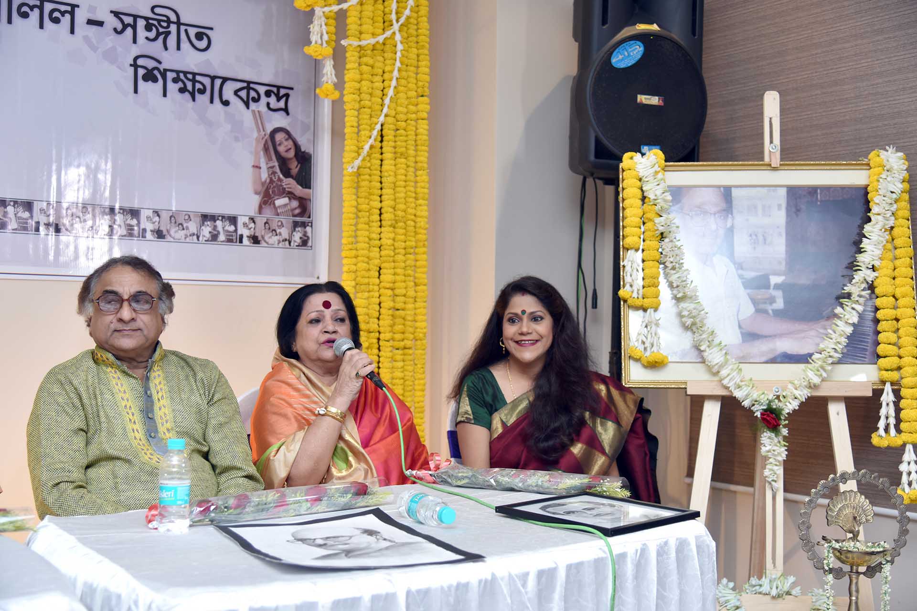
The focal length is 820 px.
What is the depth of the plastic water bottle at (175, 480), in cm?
144.6
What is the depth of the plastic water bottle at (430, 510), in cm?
149.4
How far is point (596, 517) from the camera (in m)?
1.613
